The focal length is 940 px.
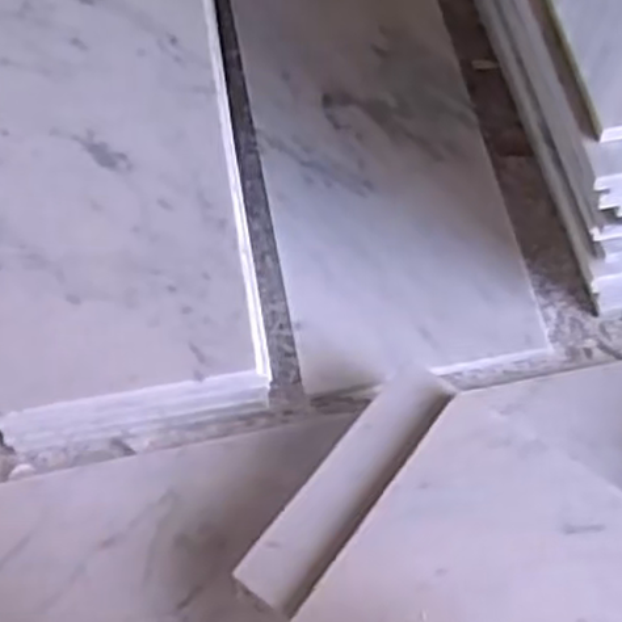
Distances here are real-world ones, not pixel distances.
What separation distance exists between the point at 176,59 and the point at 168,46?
1.3cm

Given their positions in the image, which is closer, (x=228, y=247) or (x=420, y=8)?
(x=228, y=247)

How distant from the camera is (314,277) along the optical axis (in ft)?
1.994

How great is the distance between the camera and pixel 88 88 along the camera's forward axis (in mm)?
610

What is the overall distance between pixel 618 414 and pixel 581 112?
0.186m

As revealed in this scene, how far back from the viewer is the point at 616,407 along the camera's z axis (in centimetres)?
55.3

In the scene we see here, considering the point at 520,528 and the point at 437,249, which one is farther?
the point at 437,249

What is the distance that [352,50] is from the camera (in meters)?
0.697

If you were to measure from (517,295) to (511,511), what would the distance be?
0.526ft

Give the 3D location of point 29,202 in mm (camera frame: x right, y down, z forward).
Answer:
(-167, -64, 567)

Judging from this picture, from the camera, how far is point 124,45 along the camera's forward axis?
626 mm

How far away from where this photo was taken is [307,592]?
0.472 m

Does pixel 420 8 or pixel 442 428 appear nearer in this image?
pixel 442 428

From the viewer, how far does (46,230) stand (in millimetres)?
557

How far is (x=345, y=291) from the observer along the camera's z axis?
60.4cm

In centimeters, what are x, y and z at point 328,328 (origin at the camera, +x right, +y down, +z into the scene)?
(1.1, 1.1, 59.2)

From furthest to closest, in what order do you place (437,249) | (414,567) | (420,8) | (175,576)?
(420,8) > (437,249) > (175,576) > (414,567)

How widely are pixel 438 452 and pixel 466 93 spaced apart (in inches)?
11.43

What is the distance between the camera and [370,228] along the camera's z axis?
2.051 ft

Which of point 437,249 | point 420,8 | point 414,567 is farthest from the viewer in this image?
point 420,8

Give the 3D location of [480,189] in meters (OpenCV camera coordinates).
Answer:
(0.114, -0.082, 0.631)

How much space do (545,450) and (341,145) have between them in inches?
10.49

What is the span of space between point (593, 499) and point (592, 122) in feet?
0.625
